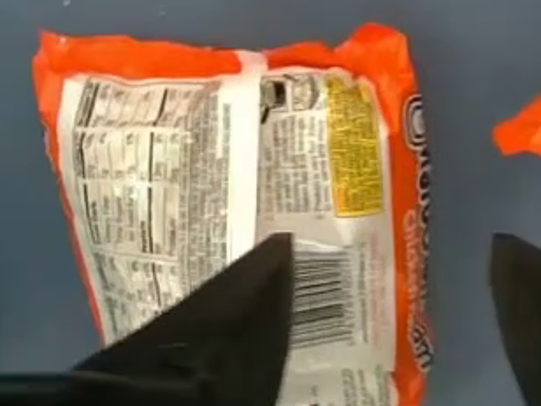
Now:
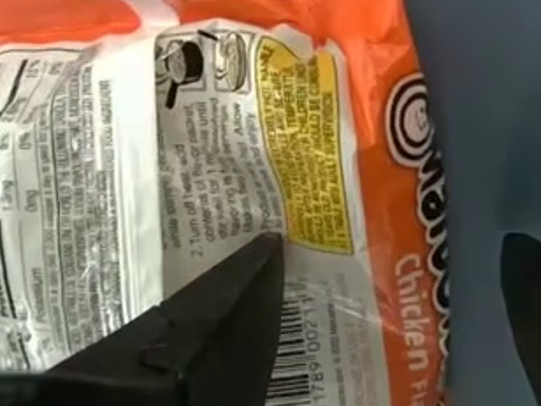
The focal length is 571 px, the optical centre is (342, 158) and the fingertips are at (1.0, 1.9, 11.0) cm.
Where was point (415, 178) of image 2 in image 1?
[416, 159]
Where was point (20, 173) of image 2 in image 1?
[168, 158]
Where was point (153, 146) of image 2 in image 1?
[255, 145]
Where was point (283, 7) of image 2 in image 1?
[334, 57]
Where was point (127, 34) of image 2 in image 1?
[236, 74]
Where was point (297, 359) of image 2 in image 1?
[336, 293]
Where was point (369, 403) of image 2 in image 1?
[382, 320]
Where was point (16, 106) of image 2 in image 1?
[166, 117]
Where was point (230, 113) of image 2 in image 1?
[307, 122]
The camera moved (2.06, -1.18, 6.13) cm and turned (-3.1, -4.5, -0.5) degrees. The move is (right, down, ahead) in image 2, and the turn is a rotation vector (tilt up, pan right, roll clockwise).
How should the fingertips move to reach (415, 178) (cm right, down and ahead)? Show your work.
In image 1: (416, 159)
Lens distortion: small
With the camera's turn undone = (416, 159) rotated by (3.1, 4.5, 0.5) degrees = (462, 129)
Shift in y = 129 - 178 = -49 px
Pixels from centre = 129 - 158 = -29 px
Depth = (focal length * move down - pixels from centre * move ahead) / shift = (571 * (-1.18) - (-29) * 6.13) / (-49) = (-673.78 - (-177.77)) / (-49) = -496.01 / (-49) = 10.1 cm
Right of the camera = (x - centre x) * depth / focal length = (415 - 342) * 10.1 / 571 = 1.3 cm
Down from the camera = (y - centre y) * depth / focal length = (178 - 158) * 10.1 / 571 = 0.4 cm
From the fingertips = (right, down, depth) - fingertips = (1.3, 0.4, 10.1) - (1.0, 1.9, 11.0) = (0.3, -1.5, -0.9) cm
If I closed now, would that point be between the fingertips? maybe
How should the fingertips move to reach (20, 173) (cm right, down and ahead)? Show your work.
In image 1: (168, 158)
Lens distortion: small
With the camera's turn undone = (168, 158) rotated by (3.1, 4.5, 0.5) degrees = (216, 126)
Shift in x = 216 - 20 = 196 px
Pixels from centre = 216 - 342 = -126 px
Depth = (focal length * move right - pixels from centre * move ahead) / shift = (571 * 2.06 - (-126) * 6.13) / 196 = (1176.26 - (-772.38)) / 196 = 1948.64 / 196 = 9.9 cm
Right of the camera = (x - centre x) * depth / focal length = (20 - 342) * 9.9 / 571 = -5.6 cm
Down from the camera = (y - centre y) * depth / focal length = (173 - 158) * 9.9 / 571 = 0.3 cm
From the fingertips = (right, down, depth) - fingertips = (-5.6, 0.3, 9.9) - (1.0, 1.9, 11.0) = (-6.6, -1.6, -1.1) cm
If I closed now, would that point be between the fingertips? no
